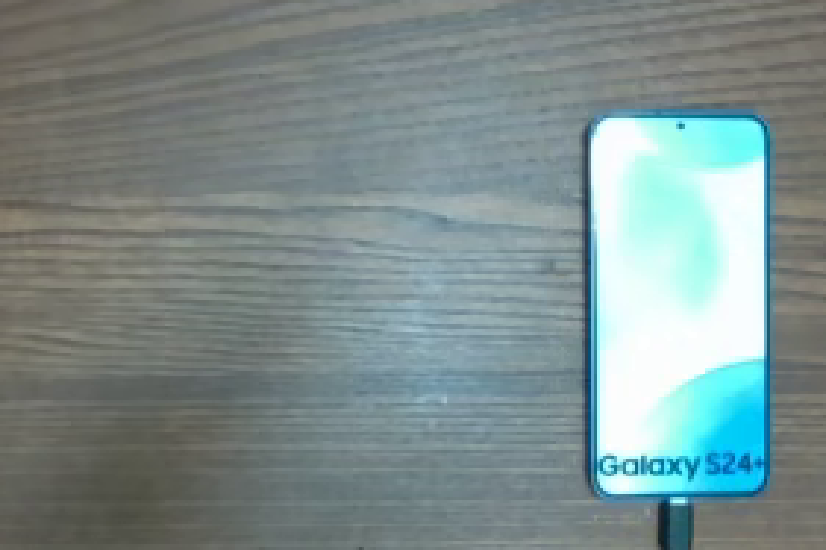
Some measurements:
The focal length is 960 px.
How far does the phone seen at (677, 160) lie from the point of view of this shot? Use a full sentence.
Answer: The phone seen at (677, 160) appears at a camera distance of 39.1 centimeters.
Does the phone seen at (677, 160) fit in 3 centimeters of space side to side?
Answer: No.
